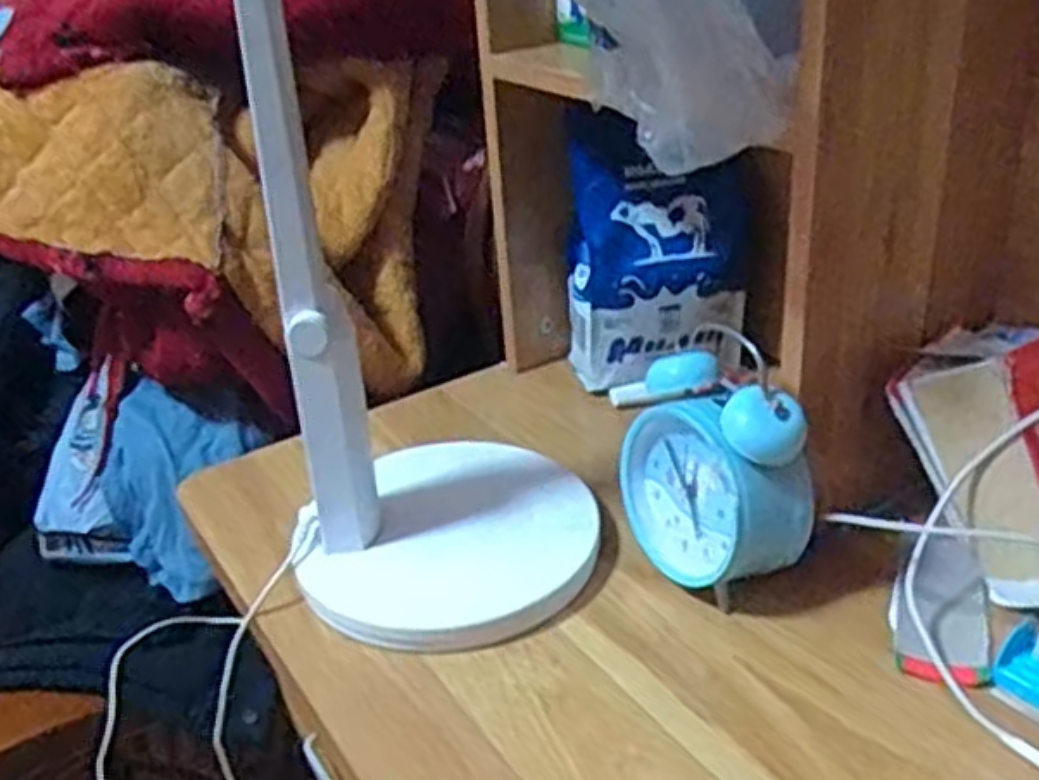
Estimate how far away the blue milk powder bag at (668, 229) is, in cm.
80.9
